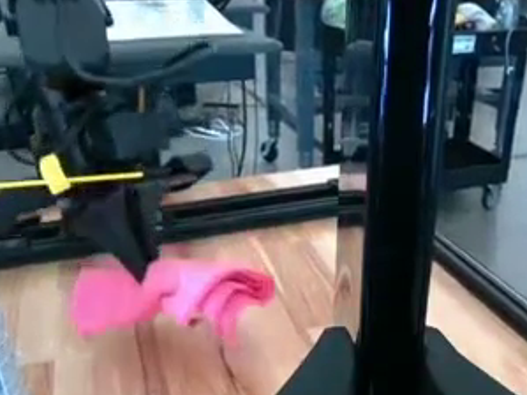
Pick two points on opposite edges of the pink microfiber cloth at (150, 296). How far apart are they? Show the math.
Actual size ≈ 16.6 cm
Edge pixels: (73, 293), (267, 303)
Apparent size = √((267 - 73)² + (303 - 293)²) = 194 px
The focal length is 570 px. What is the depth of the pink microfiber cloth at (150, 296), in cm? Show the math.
Distance = focal length × actual size / apparent size = 570 × 16.6 / 194 = 48.8 cm
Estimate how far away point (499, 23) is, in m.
2.405
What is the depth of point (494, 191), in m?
2.876
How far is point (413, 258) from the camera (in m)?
0.084
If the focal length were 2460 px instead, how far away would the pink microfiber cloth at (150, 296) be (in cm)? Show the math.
Distance = focal length × actual size / apparent size = 2460 × 16.6 / 194 = 210.5 cm
